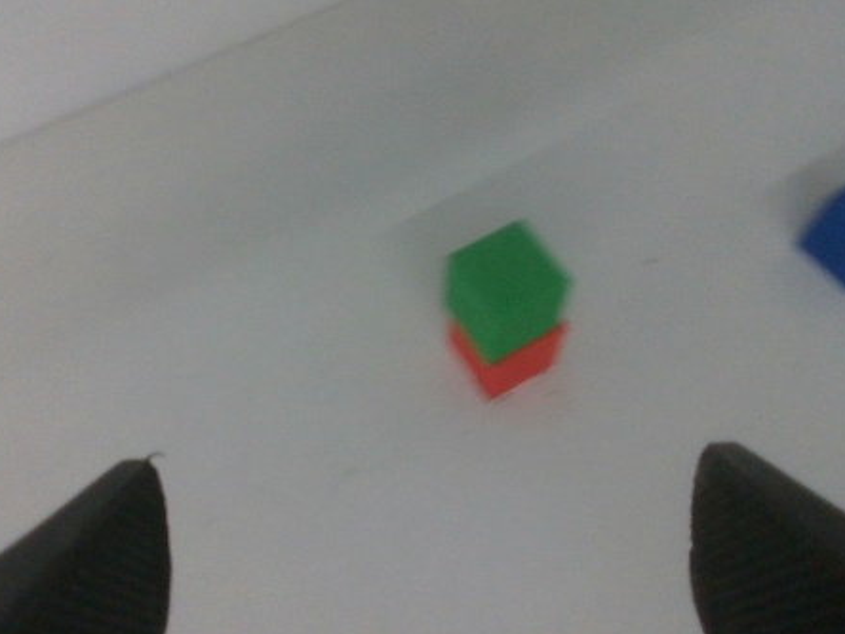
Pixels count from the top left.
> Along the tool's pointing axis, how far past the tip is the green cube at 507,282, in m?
0.332 m
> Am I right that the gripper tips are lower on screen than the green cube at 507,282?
yes
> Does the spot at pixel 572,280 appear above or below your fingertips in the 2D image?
above
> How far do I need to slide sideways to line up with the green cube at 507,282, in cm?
right: 5.4 cm
